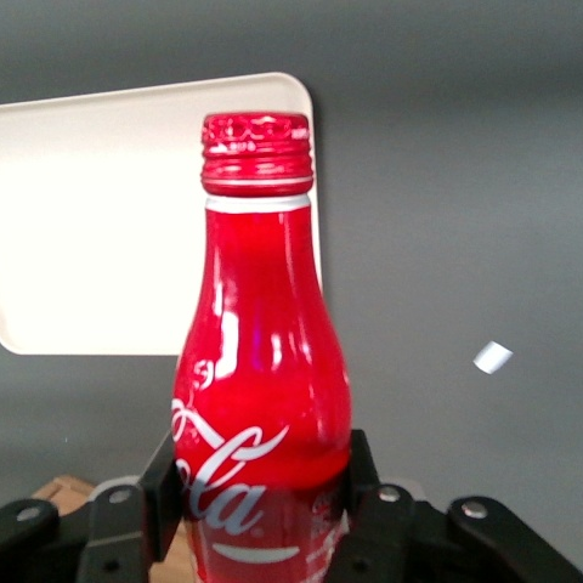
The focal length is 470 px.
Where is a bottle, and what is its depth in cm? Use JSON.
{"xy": [261, 407], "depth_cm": 11.0}
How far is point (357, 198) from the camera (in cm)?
43.7
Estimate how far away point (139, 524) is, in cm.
9.7
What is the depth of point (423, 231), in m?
0.43
